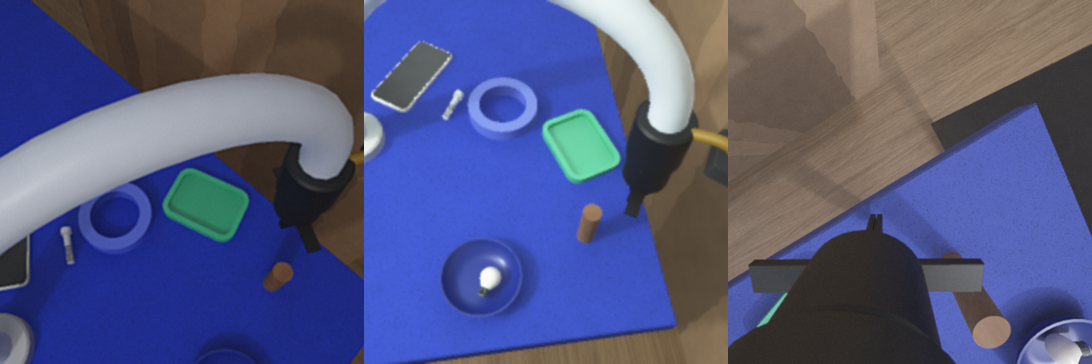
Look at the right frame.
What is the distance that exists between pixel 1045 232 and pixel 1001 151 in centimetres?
9.8

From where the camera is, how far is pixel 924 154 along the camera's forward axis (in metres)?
1.071

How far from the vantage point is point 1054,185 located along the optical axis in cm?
19.8

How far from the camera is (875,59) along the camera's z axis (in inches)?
26.68

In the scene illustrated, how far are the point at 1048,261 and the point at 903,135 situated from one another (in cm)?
90.8

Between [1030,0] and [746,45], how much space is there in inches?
51.17

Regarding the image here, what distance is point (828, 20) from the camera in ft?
1.245

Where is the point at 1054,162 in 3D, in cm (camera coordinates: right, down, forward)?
(13.5, -1.9, 19.3)

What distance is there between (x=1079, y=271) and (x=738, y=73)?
0.635 m

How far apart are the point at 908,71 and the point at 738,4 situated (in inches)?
32.58

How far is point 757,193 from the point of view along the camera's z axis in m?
0.982

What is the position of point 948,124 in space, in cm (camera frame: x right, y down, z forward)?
(15.7, -23.9, 80.8)

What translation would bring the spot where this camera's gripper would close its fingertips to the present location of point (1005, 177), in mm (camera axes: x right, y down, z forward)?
(119, -44, 21)

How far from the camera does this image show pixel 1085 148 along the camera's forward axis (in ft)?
1.102

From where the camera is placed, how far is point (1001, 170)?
0.188 m

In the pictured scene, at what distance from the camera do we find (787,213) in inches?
40.33

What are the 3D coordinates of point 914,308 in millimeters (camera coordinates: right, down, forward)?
(1, 39, 59)

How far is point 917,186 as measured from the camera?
180 millimetres

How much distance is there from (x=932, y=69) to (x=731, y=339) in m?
1.144
